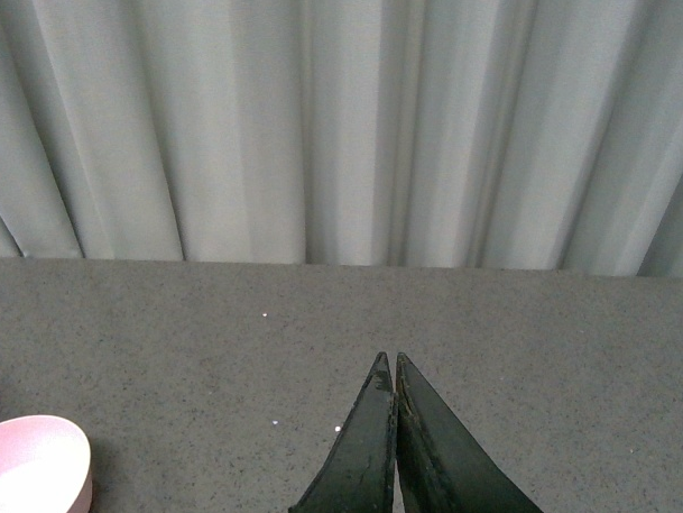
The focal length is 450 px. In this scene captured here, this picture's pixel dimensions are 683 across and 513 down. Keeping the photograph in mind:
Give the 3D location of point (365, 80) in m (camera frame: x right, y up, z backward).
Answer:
(0.027, 0.198, -0.505)

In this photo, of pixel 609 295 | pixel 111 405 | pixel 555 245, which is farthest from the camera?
pixel 555 245

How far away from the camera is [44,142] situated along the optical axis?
1.828ft

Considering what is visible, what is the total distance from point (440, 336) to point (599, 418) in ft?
0.567

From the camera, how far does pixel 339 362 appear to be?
1.555 ft

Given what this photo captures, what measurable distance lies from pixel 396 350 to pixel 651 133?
1.356 ft

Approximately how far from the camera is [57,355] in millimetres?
477

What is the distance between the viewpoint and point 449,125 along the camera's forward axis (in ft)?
1.816

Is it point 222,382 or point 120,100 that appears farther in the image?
point 120,100

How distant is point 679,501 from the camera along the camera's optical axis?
35.3 centimetres

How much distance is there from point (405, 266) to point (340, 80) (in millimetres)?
298

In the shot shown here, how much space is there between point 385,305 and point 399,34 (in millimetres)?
316

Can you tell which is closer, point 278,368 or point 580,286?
point 278,368

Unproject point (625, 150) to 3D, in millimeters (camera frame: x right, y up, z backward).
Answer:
(368, 137, -575)

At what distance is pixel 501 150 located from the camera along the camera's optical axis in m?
0.599

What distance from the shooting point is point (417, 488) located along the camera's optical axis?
0.075 meters

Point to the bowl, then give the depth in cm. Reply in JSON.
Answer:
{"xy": [30, 474], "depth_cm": 35.5}

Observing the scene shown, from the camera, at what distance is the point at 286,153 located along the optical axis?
0.556 metres
